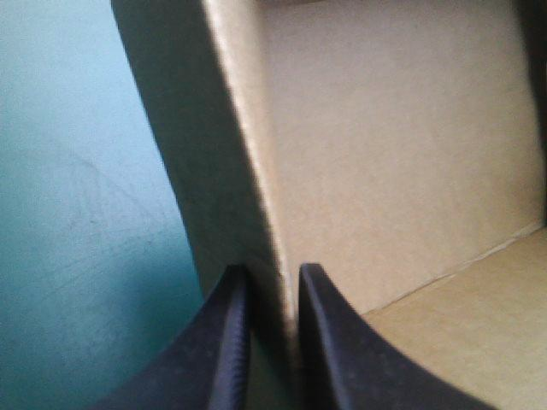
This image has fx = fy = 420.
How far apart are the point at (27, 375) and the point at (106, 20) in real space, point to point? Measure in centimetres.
31.6 cm.
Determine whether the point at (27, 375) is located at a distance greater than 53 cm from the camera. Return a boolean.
False
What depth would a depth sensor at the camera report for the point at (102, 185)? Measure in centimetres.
35.0 cm.
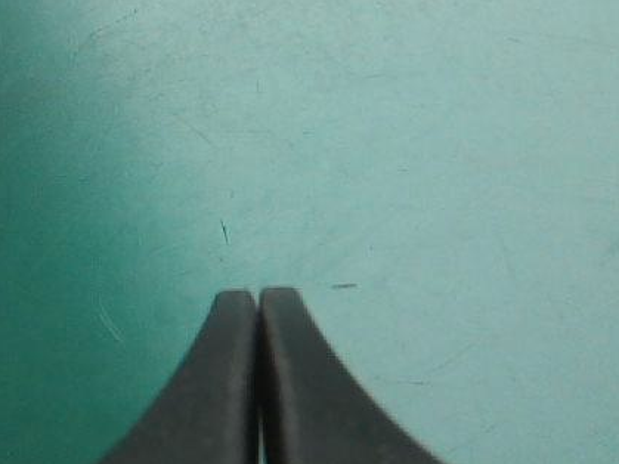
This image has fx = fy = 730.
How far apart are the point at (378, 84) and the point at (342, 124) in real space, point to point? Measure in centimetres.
2.7 cm.
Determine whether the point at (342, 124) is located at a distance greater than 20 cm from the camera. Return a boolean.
True
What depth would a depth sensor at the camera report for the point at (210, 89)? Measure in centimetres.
32.3 cm.
